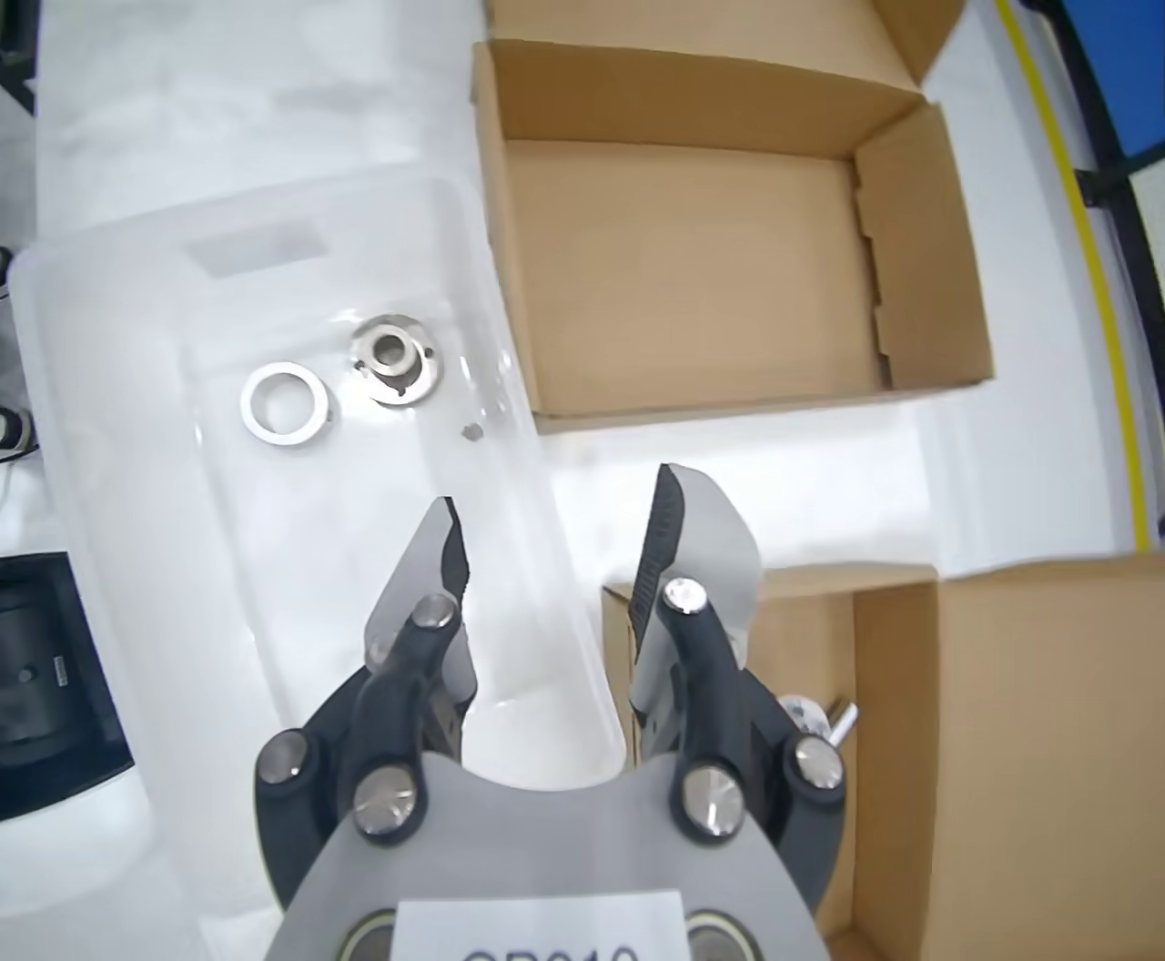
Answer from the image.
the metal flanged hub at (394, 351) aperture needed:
5.0 centimeters.
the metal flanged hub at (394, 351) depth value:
27.7 centimeters.
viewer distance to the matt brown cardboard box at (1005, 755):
25.0 centimeters.
